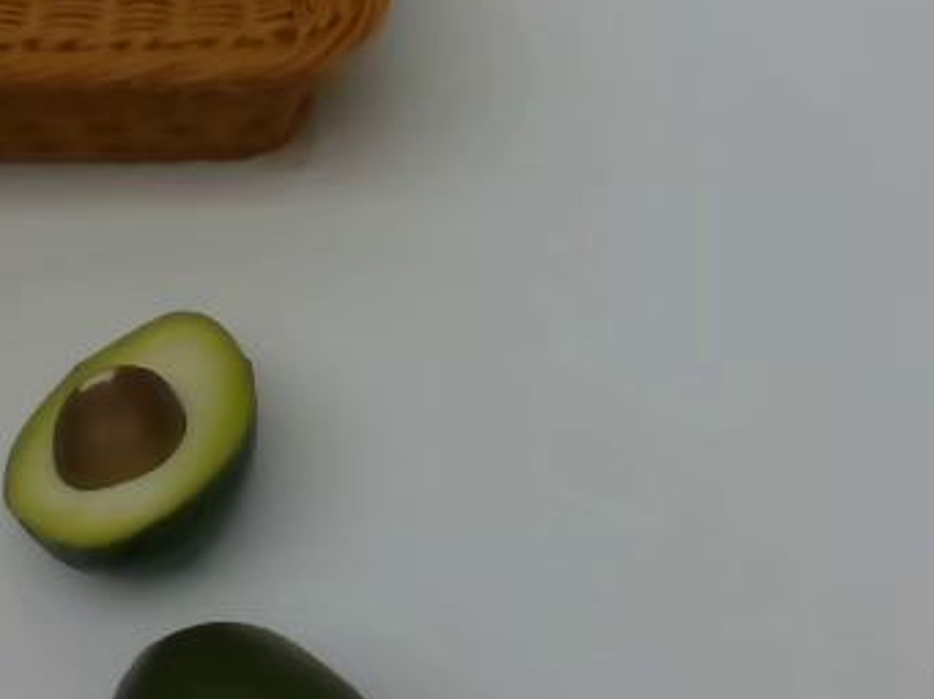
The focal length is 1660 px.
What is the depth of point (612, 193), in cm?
55.1
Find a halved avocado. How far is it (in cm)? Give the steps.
Location: (132, 456)
Edge pixels: (45, 545), (240, 349)
Apparent span = sqrt((240 - 45)^2 + (545 - 349)^2) = 276 px
True span: about 7.5 cm
Distance = focal length * true span / apparent span = 1660 * 7.5 / 276 = 45.1 cm
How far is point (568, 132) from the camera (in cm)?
57.1
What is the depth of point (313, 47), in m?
0.491
